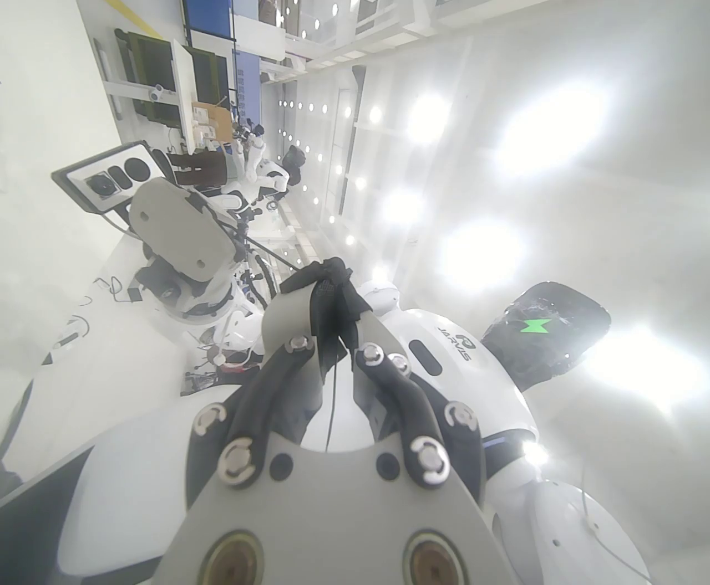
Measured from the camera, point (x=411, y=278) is 4877 mm away.
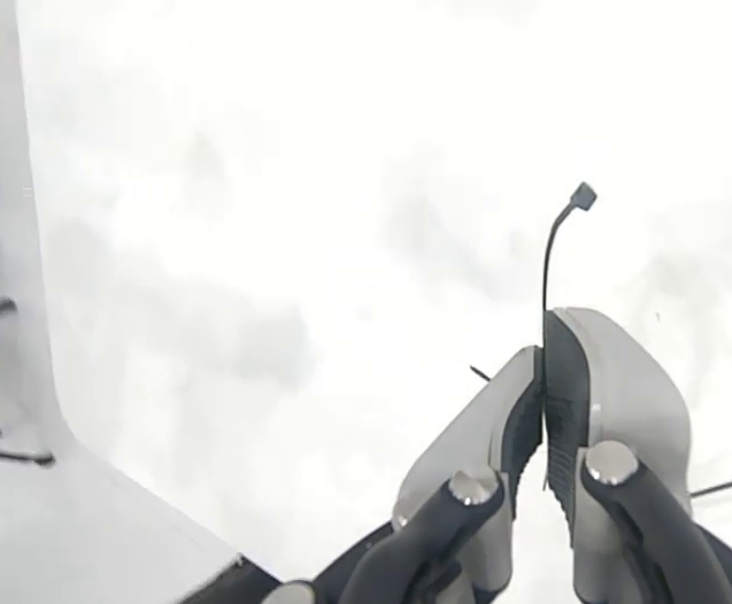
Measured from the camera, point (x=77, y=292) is 537 mm away.
